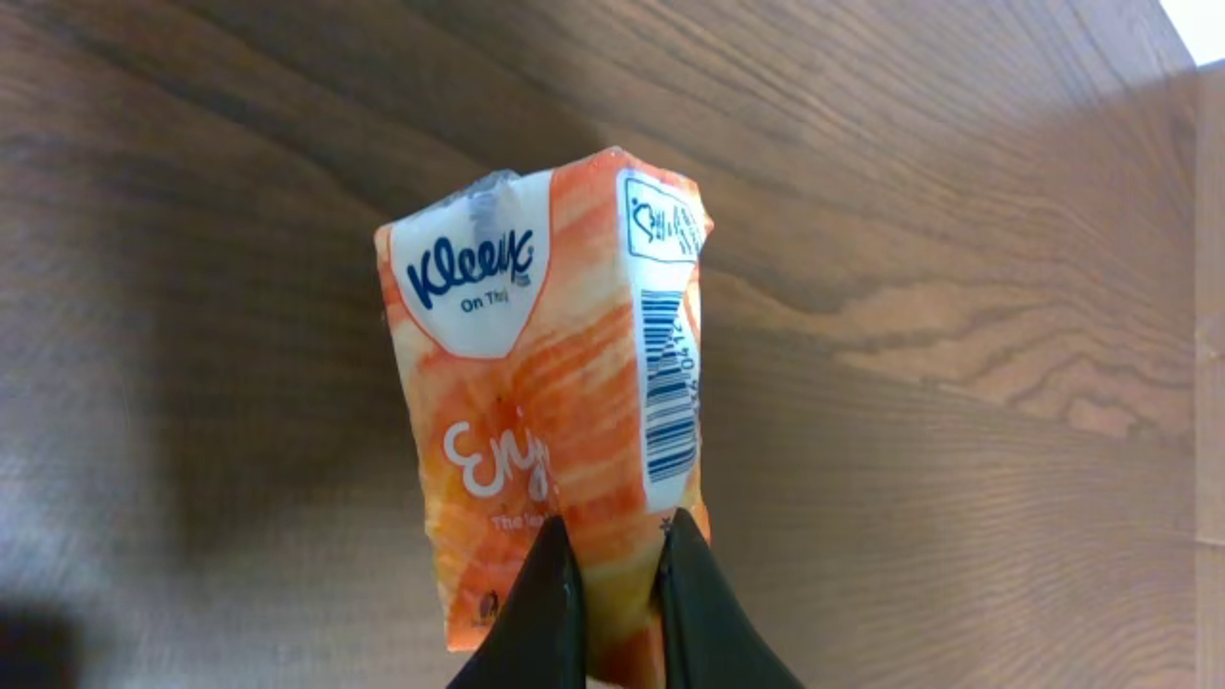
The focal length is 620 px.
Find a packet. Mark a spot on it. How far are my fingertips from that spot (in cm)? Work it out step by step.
Where the fingertips would meet: pixel (605, 570), depth ≈ 9.5 cm
Packet: pixel (538, 270), depth ≈ 8.5 cm
Ahead = object depth - fingertip depth = 8.5 - 9.5 = -1.0 cm
Right of the fingertips ≈ -0.9 cm
Down from the fingertips ≈ -4.5 cm
Total distance = sqrt(ahead^2 + right^2 + down^2) = sqrt((-1.0)^2 + (-0.9)^2 + (-4.5)^2) = 4.7 cm
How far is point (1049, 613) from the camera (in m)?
0.324
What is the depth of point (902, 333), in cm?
24.6
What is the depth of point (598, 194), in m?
0.081
